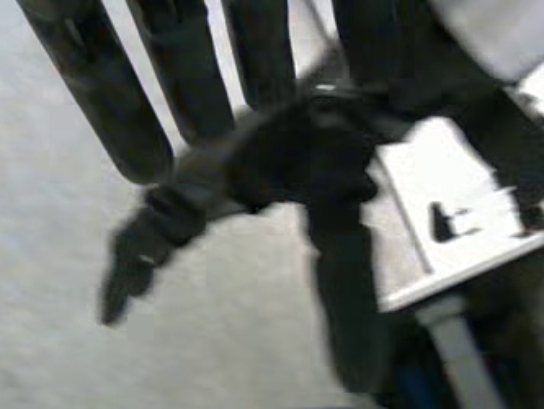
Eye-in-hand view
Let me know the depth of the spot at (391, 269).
approximately 222.4 centimetres
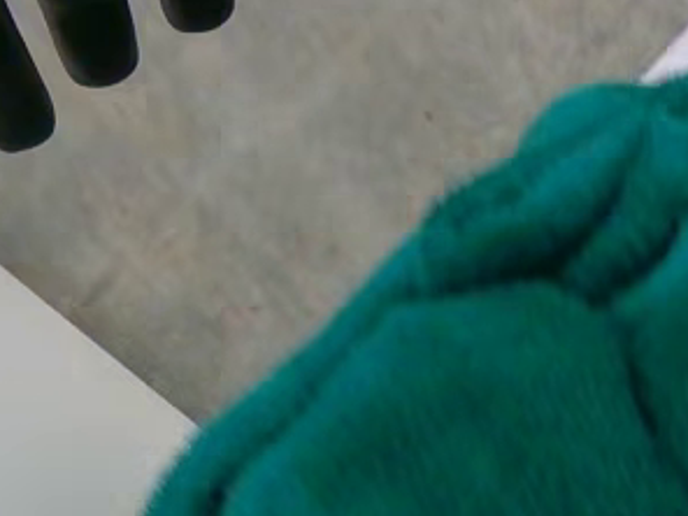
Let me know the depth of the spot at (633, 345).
approximately 18.2 centimetres
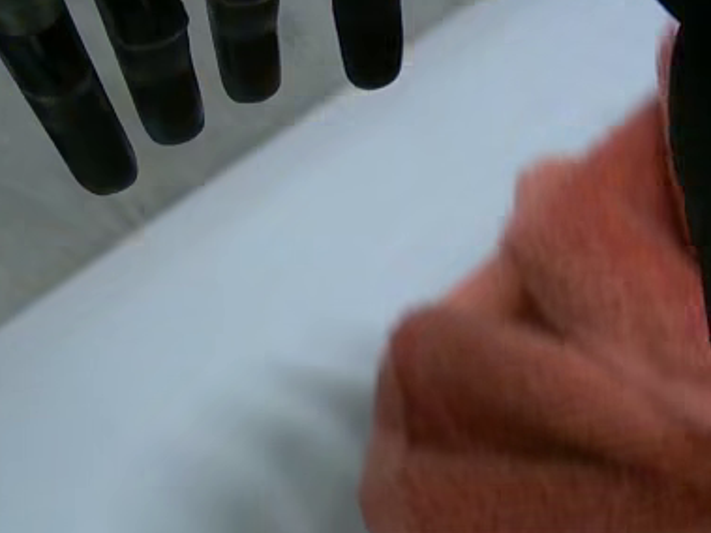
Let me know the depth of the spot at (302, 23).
approximately 70.1 centimetres
